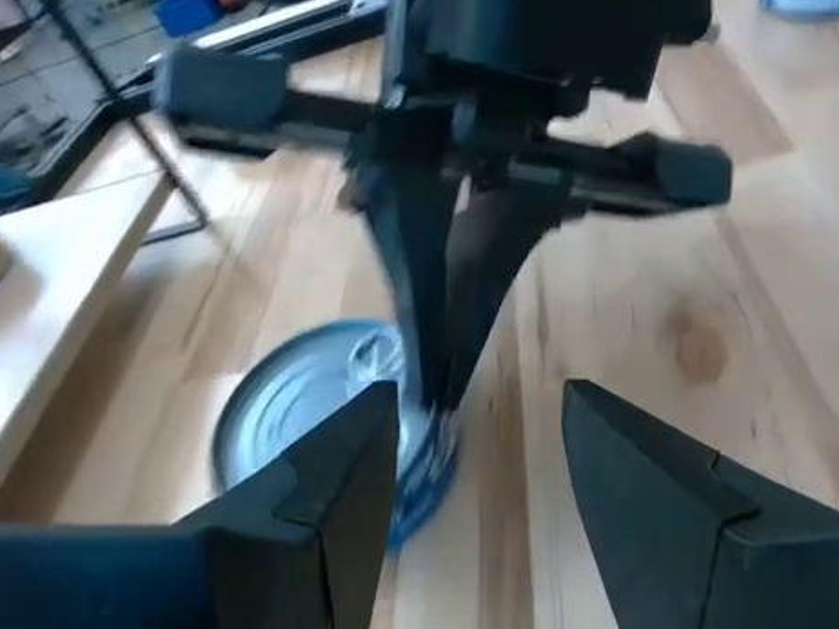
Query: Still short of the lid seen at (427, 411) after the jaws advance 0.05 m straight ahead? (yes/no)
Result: yes
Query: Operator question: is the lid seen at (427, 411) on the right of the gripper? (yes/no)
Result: no
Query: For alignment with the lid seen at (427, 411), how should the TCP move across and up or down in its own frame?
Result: 0.013 m to the left, 0.047 m down
